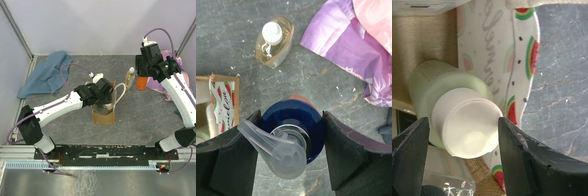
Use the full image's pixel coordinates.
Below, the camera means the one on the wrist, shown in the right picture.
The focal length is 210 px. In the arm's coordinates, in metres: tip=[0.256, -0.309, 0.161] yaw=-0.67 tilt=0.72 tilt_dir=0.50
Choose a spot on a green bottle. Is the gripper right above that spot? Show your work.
Green bottle: pixel (444, 82)
Going straight down, the gripper lands at: (462, 122)
Gap right in the image ~ -0.006 m
Gap up in the image ~ 0.025 m
Image right, in the arm's axes = (cos(yaw), sin(yaw)) = (cos(-0.67), sin(-0.67)) = (0.784, -0.621)
Image up, in the arm's axes = (-sin(yaw), cos(yaw)) = (0.621, 0.784)
Move = gap right * image right + gap up * image up = -0.006 * (0.784, -0.621) + 0.025 * (0.621, 0.784) = (0.011, 0.023) m
New position = tip + move = (0.256, -0.309) + (0.011, 0.023) = (0.267, -0.286) m
Length of the move = sqrt(0.011**2 + 0.023**2) = 0.025 m
Lined up (within 0.02 m)? 0.025 >= 0.02, so no
